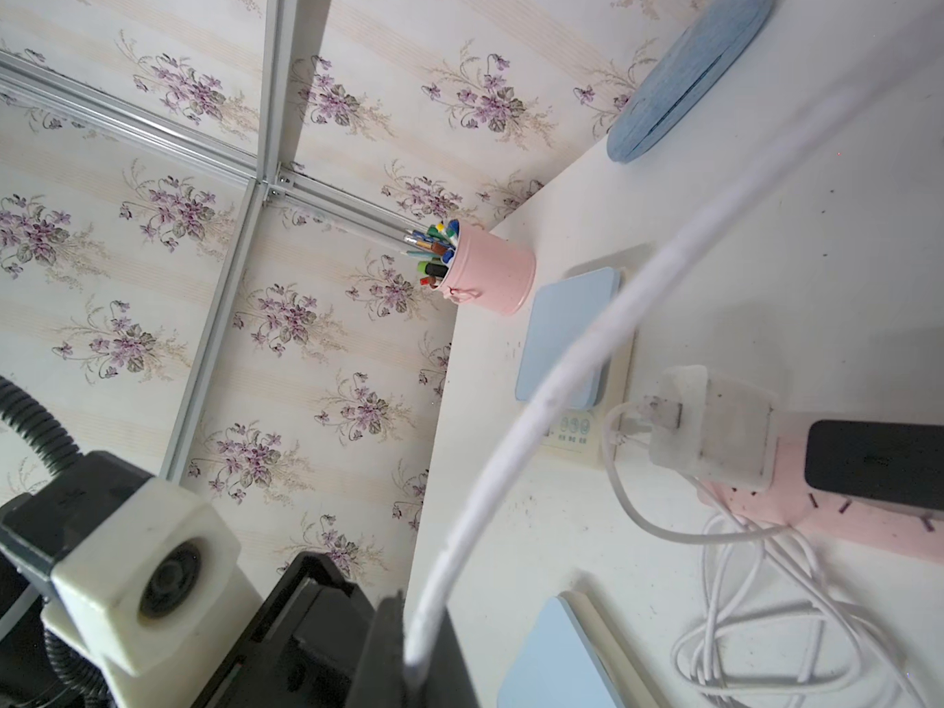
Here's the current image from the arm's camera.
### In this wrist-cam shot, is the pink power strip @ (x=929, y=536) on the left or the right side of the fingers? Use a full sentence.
The lateral correction needed for the pink power strip @ (x=929, y=536) is to the right.

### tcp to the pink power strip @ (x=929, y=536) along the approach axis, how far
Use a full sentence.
Measured along the approach axis, the fingertips are short of the pink power strip @ (x=929, y=536) by 0.082 m.

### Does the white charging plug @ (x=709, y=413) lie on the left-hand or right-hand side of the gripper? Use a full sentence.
Relative to my fingers, the white charging plug @ (x=709, y=413) is on my right.

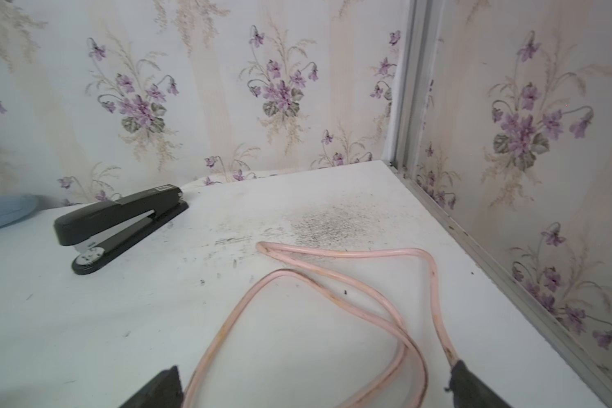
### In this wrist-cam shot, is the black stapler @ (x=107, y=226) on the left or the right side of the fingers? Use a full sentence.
The lateral correction needed for the black stapler @ (x=107, y=226) is to the left.

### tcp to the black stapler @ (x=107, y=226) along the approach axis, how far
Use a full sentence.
Measured along the approach axis, the fingertips are short of the black stapler @ (x=107, y=226) by 0.227 m.

